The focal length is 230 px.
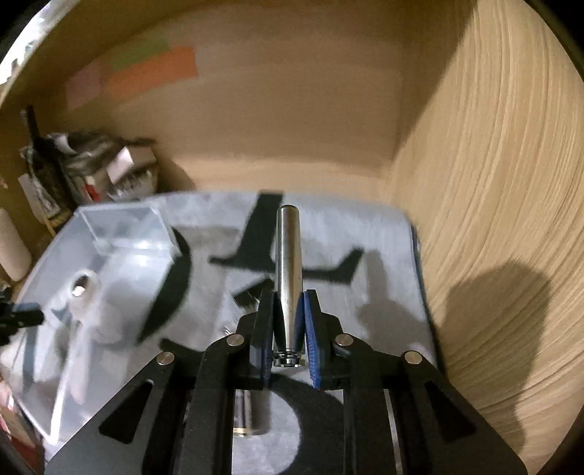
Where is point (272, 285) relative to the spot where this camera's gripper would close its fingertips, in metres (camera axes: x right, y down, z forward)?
(-0.016, 0.004, 0.083)

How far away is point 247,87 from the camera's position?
0.27m

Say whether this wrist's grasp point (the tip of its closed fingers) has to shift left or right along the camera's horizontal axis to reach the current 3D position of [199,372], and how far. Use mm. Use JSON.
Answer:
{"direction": "left", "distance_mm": 29}

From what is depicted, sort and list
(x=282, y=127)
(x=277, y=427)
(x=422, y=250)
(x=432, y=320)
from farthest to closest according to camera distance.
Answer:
(x=282, y=127) → (x=422, y=250) → (x=432, y=320) → (x=277, y=427)

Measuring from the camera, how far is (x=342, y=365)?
0.07 metres

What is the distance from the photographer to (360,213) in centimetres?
27.2

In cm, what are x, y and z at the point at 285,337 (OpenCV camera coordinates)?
(-0.1, 4.5, 10.0)

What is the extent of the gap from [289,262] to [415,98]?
0.25m

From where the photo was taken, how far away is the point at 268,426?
0.12 metres

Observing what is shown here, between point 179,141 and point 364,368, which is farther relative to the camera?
point 179,141

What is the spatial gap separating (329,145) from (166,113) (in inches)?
10.89

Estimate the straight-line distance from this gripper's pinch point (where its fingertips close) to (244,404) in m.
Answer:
0.09

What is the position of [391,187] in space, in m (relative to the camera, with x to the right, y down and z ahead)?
(0.159, -0.085, 0.315)

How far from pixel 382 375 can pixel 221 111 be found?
36.2 centimetres

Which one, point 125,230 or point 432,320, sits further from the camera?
point 125,230

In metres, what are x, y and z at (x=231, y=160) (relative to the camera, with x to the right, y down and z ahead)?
(-0.094, -0.136, 0.346)

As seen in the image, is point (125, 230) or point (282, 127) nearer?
point (125, 230)

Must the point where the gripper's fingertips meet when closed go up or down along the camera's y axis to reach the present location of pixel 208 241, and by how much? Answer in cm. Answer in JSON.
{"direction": "up", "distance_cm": 3.8}

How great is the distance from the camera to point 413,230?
226mm

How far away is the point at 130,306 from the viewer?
18.5cm

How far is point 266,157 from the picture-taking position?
34.0cm

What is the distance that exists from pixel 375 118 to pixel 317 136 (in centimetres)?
9.2

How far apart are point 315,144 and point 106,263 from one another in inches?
13.55

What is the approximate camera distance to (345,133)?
298 mm

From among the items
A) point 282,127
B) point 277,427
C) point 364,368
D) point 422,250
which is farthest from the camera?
point 282,127

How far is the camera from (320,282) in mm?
212

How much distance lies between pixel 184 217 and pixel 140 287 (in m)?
0.12
